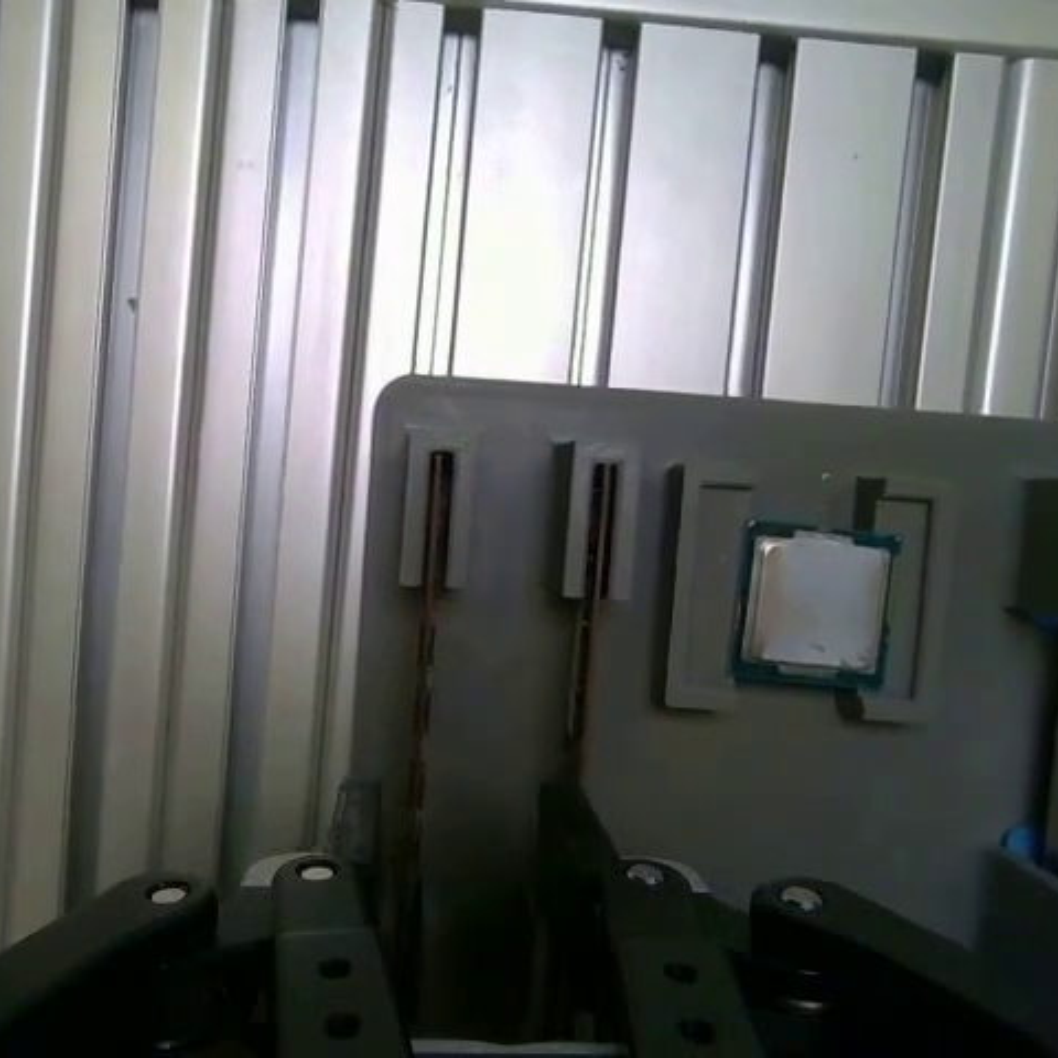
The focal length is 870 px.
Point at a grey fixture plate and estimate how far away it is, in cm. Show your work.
Pixel: (887, 792)
Edge pixels: (362, 681), (1050, 730)
Size in pixels = sqrt((1050 - 362)^2 + (730 - 681)^2) = 690 px
Actual size ≈ 17.0 cm
Depth = focal length * actual size / size in pixels = 870 * 17.0 / 690 = 21.4 cm
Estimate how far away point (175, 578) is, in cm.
22.0
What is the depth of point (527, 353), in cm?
21.6
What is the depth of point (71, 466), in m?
0.219
